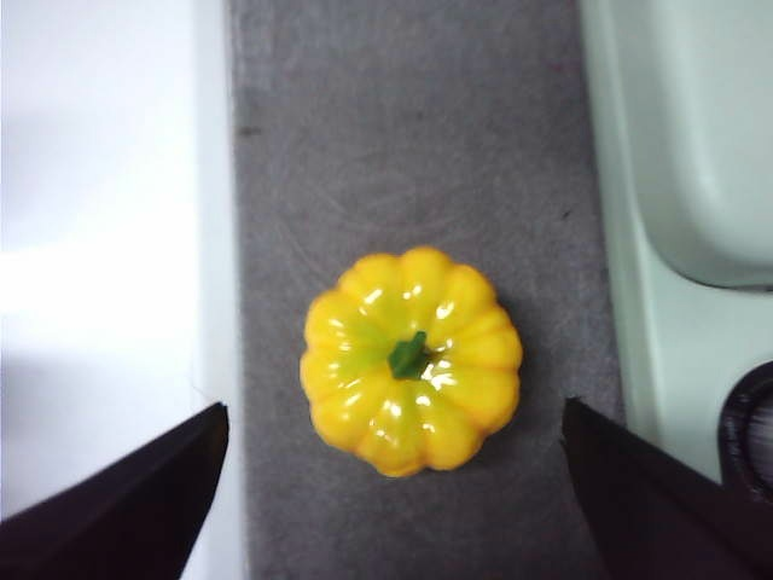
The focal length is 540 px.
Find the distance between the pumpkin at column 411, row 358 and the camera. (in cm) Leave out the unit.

16.6

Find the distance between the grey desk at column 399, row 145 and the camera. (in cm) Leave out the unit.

24.0

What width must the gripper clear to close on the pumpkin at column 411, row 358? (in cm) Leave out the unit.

7.4

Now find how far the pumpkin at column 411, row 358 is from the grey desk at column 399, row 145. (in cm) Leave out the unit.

11.3

